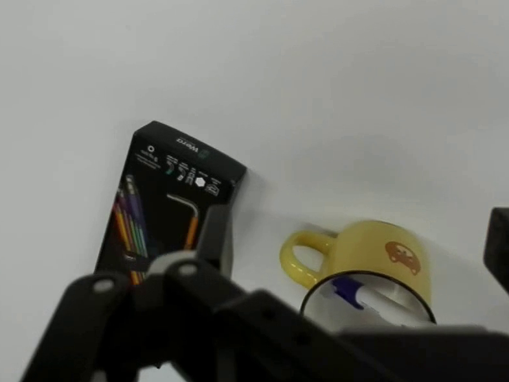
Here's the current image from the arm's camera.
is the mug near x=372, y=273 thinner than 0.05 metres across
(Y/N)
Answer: N
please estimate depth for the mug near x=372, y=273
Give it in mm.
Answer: Its depth is about 319 millimetres.
